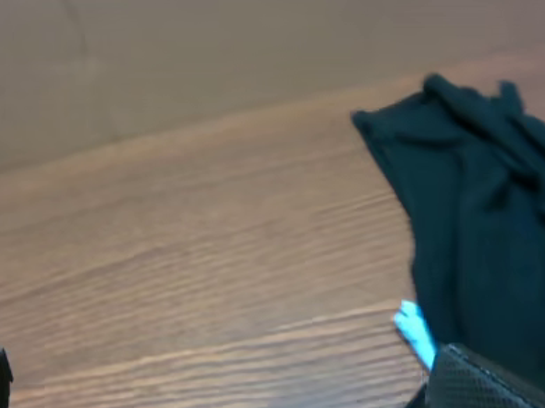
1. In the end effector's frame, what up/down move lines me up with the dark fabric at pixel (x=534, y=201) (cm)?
down 7.9 cm
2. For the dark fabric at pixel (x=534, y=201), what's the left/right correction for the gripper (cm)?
right 25.3 cm
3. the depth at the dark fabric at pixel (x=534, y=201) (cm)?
36.2 cm
